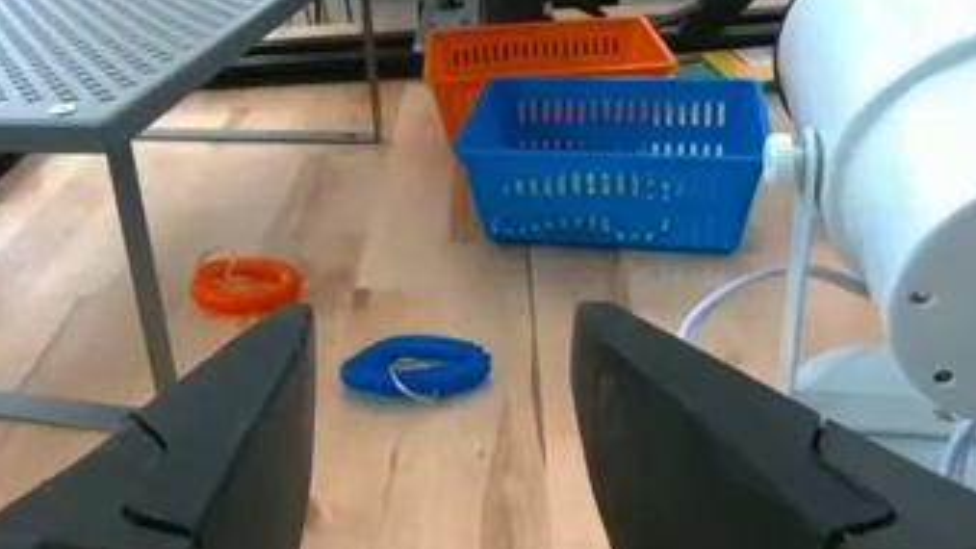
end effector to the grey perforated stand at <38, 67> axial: 28.8 centimetres
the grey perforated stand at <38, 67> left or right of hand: left
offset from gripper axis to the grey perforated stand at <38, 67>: 14.8 centimetres left / 3.7 centimetres down
